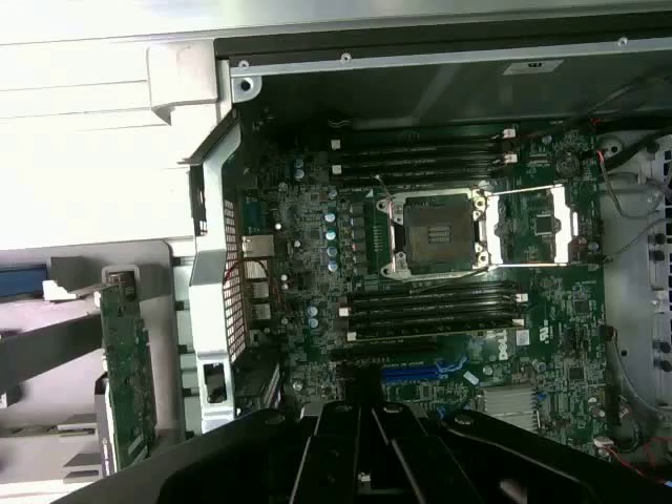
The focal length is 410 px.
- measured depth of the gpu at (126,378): 30.9 cm
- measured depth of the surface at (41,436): 34.3 cm
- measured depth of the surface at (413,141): 35.0 cm
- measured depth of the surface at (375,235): 35.2 cm
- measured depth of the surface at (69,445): 36.5 cm
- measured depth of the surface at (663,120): 36.4 cm
